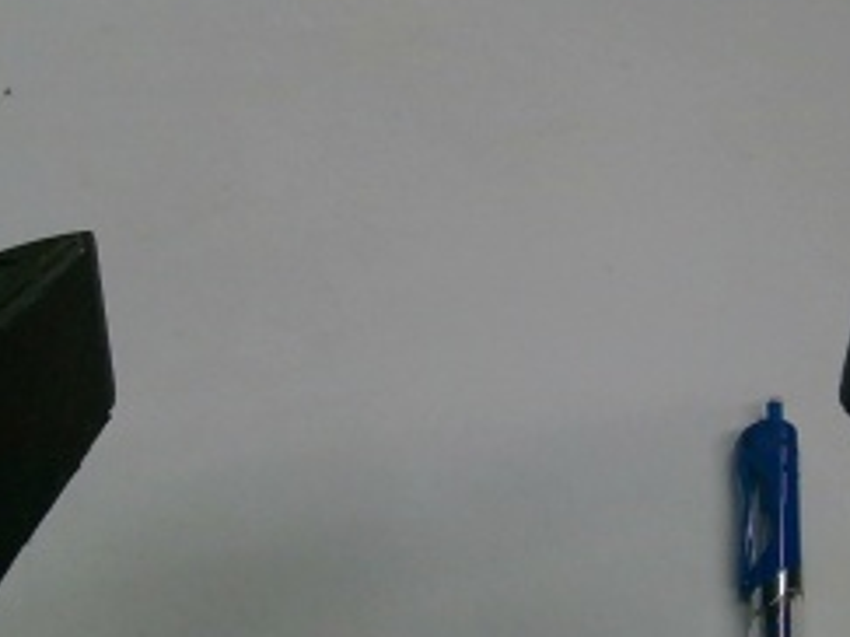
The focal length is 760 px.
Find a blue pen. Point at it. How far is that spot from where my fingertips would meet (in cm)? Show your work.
Where the fingertips would meet: at (496, 295), depth ≈ 11.2 cm
Blue pen: at (767, 439), depth ≈ 20.3 cm
Forward = object depth − fingertip depth = 20.3 − 11.2 = 9.1 cm
Right of the fingertips ≈ 8.2 cm
Down from the fingertips ≈ 4.4 cm
Total distance = √(forward² + right² + down²) = √(9.1² + 8.2² + 4.4²) = 13.0 cm
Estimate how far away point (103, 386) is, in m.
0.088
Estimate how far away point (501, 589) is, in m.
0.173
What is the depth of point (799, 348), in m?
0.243
